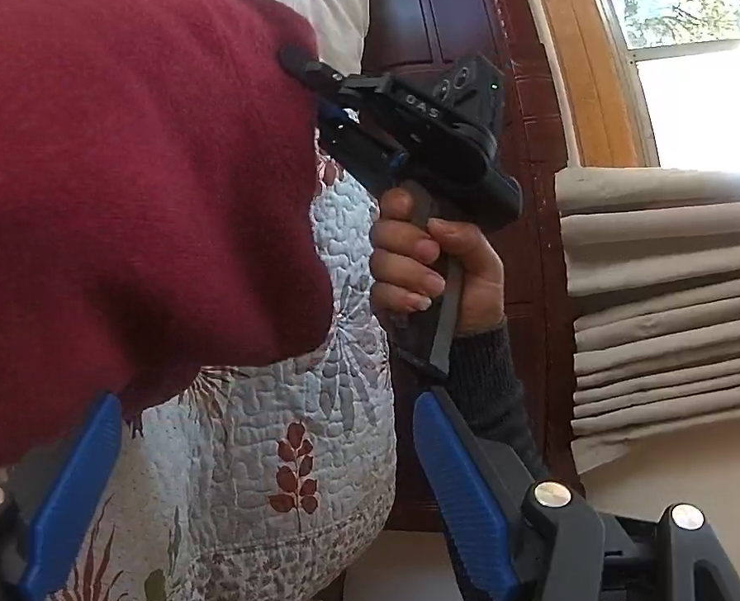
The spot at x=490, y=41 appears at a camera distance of 41.0 in.
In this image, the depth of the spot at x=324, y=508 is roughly 20.6 in.
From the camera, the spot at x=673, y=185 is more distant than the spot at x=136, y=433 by 21.6 in.
